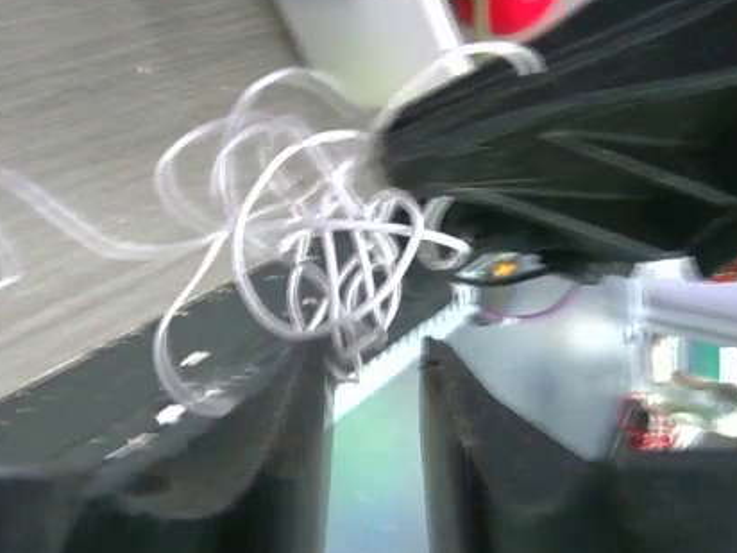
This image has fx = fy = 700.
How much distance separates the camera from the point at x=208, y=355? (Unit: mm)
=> 417 millimetres.
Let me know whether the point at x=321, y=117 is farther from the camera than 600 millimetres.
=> Nope.
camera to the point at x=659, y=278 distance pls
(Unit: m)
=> 0.814 metres.
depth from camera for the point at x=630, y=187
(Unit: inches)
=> 6.7 inches.
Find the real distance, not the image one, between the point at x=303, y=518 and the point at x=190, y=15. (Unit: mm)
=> 330 millimetres.
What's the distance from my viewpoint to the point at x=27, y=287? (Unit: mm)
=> 338 millimetres.
